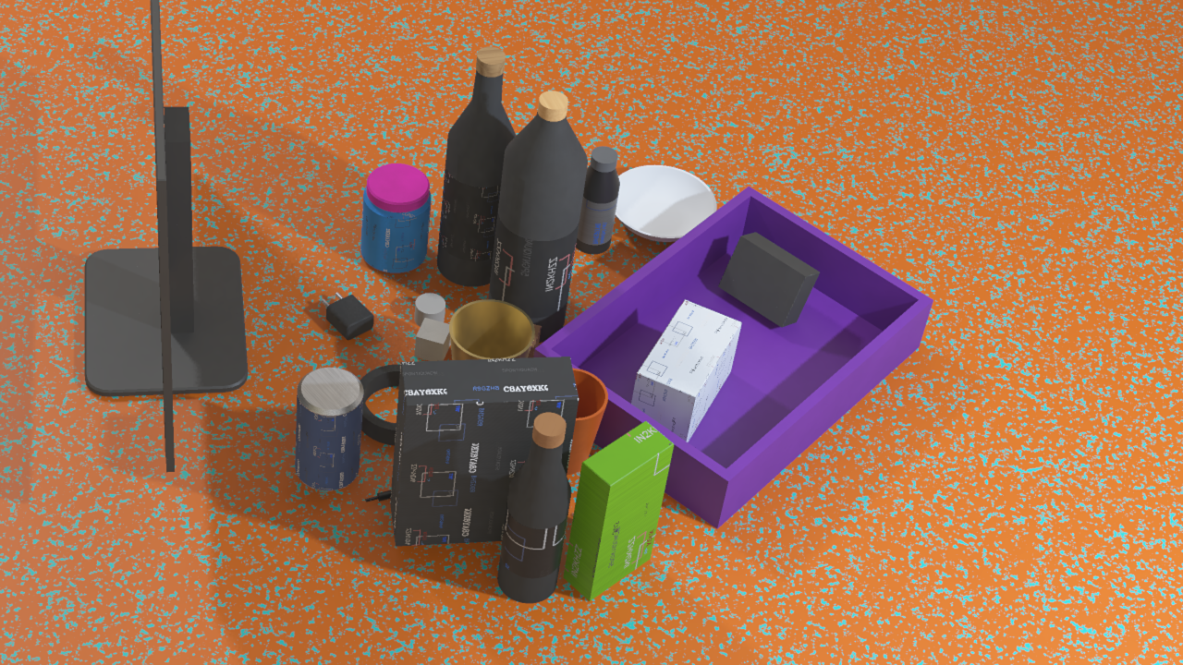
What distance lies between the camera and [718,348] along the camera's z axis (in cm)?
237.4

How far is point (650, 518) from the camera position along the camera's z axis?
2.20 meters

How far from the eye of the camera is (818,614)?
2.24 metres

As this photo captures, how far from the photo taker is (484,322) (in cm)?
237.6

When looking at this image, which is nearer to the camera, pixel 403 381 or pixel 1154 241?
pixel 403 381

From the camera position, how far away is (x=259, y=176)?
8.550ft

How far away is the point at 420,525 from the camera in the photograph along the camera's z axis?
7.281 feet

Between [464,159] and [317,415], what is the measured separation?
35.5 centimetres

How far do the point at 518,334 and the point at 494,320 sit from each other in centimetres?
2.9

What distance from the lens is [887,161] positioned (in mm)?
2757

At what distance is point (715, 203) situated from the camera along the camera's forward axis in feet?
8.59

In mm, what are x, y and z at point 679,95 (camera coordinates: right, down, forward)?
(111, -298, 2802)

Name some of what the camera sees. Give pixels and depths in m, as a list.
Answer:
- bottle (474,177): 2.401 m
- box (687,368): 2.347 m

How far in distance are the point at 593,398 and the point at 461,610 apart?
272mm

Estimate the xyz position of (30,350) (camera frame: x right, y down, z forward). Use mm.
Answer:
(-597, 19, 2371)

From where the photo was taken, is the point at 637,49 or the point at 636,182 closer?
the point at 636,182

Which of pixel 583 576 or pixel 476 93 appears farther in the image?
pixel 476 93

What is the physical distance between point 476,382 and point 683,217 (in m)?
0.59
